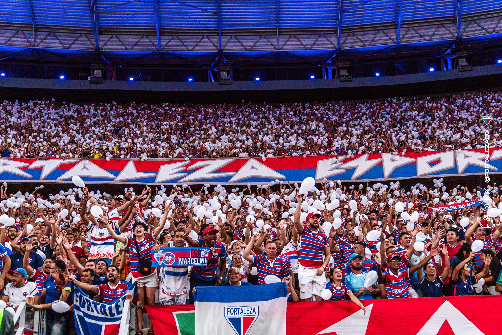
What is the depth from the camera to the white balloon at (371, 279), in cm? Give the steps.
Opposite edges: (370, 270), (370, 286)
Actual size parallel to the image plane ≈ 20.5 cm
Size in the image = 286 - 270 = 16 px
Focal length ≈ 450 px
Distance = focal length * actual size / size in the image = 450 * 20.5 / 16 = 576.6 cm
